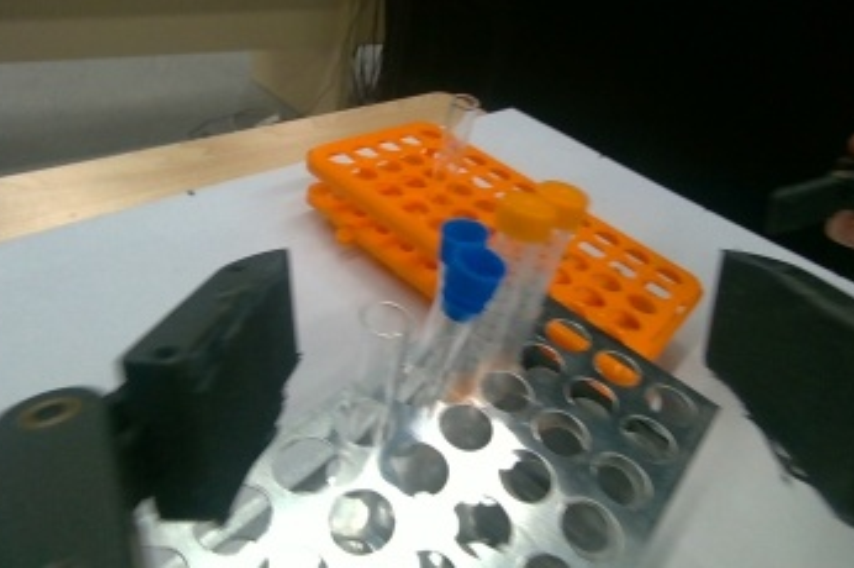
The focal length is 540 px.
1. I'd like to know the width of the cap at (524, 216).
Approximately 0.020 metres.
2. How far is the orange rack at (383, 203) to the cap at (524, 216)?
Just about 0.151 metres.
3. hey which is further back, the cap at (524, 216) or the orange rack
The more distant is the orange rack.
